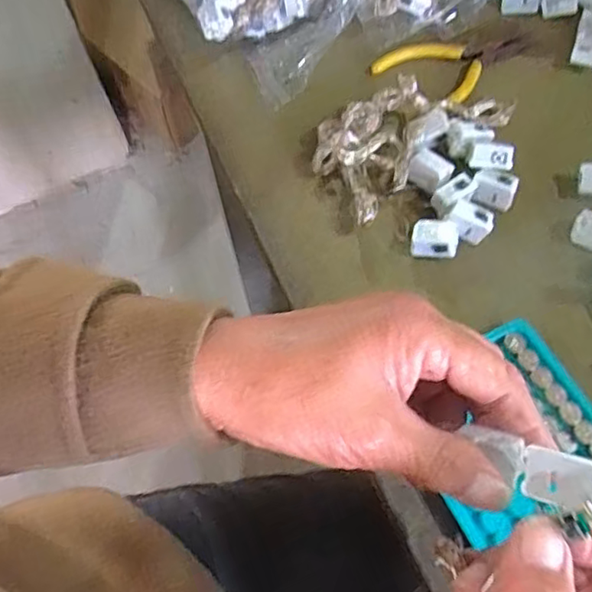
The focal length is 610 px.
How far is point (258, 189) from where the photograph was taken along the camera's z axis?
0.405m

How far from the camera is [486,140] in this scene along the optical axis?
0.390 metres

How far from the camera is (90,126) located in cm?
115.9

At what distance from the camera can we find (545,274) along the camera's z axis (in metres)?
0.364

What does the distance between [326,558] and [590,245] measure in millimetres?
290

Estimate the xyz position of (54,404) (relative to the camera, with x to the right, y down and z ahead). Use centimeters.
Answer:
(-9.2, 4.1, 23.1)

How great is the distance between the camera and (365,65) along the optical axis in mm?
448

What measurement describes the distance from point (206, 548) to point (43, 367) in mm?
277

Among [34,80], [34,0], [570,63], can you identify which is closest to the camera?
[570,63]

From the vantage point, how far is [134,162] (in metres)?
1.283

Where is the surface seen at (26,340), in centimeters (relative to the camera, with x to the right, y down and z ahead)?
(-10.4, 1.7, 23.3)

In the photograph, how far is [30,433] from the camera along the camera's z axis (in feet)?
0.783

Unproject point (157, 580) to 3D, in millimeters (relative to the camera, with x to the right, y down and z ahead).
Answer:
(-86, 178, 377)

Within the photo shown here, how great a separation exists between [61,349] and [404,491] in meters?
0.186

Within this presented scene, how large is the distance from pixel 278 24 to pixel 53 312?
29.3cm

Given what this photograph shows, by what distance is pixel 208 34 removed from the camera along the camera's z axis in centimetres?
40.3

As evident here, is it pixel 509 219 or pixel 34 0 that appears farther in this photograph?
pixel 34 0

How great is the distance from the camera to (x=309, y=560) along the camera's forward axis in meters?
0.455

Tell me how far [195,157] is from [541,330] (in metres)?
1.028

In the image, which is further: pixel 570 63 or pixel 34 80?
pixel 34 80

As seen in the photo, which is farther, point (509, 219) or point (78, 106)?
point (78, 106)

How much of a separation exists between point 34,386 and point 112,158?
43.81 inches

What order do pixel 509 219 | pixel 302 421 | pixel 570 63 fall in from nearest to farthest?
pixel 302 421, pixel 509 219, pixel 570 63
